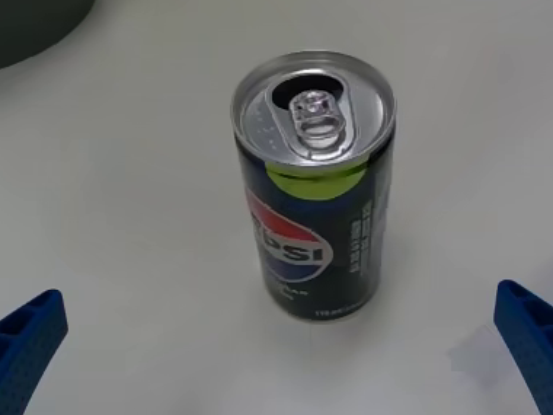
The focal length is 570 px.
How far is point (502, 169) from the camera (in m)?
0.293
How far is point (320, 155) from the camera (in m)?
0.172
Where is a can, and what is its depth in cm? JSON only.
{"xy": [316, 153], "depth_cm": 17.2}
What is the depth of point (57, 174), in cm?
31.2
